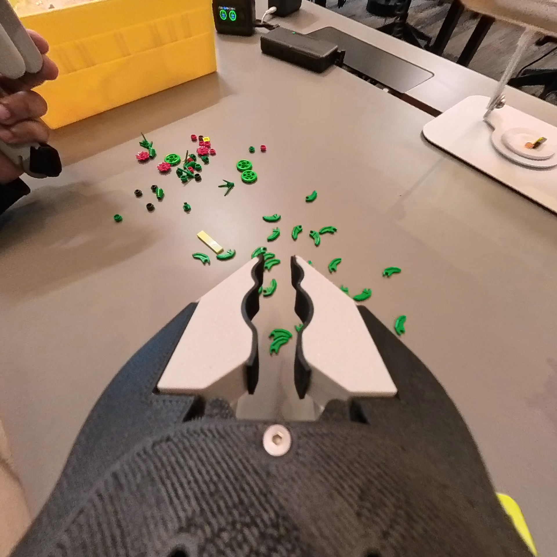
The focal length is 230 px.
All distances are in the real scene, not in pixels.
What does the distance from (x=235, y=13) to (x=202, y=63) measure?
16.4cm

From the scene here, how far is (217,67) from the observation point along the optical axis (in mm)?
401

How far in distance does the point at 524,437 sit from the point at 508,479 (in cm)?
3.3

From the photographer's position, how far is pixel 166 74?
13.73 inches

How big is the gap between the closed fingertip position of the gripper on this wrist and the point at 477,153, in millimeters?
338

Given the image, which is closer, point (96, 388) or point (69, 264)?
point (96, 388)

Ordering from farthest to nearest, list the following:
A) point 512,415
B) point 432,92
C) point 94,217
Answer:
point 432,92
point 94,217
point 512,415

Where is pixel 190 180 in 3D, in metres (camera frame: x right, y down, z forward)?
(-0.105, -0.117, 0.279)

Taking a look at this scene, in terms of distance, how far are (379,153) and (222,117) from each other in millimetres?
227

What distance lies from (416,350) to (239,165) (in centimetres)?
27.5

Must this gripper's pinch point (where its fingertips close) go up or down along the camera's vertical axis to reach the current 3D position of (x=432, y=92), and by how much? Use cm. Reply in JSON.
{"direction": "up", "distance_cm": 28.8}

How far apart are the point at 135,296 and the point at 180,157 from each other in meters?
0.191

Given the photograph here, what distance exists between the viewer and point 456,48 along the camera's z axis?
193.2 cm

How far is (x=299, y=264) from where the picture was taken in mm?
122

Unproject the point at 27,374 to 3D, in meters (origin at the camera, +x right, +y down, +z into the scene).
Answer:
(-0.194, 0.074, 0.181)

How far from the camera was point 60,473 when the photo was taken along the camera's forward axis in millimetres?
155

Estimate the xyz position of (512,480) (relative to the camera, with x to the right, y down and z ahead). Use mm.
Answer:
(157, 136, 157)

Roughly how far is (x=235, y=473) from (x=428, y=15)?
3.661m

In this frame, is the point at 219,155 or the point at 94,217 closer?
the point at 94,217

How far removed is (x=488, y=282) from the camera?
0.225m

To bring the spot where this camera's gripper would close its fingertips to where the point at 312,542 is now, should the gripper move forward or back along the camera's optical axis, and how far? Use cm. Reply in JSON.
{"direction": "back", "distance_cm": 11.5}

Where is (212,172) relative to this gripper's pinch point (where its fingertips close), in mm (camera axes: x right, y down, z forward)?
(-81, -115, 133)

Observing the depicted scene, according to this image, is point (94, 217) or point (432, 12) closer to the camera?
point (94, 217)

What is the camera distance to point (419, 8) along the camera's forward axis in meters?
2.303

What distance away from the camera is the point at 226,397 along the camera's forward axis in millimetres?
68

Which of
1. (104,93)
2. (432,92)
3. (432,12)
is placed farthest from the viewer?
(432,12)

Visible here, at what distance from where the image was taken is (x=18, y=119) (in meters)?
0.202
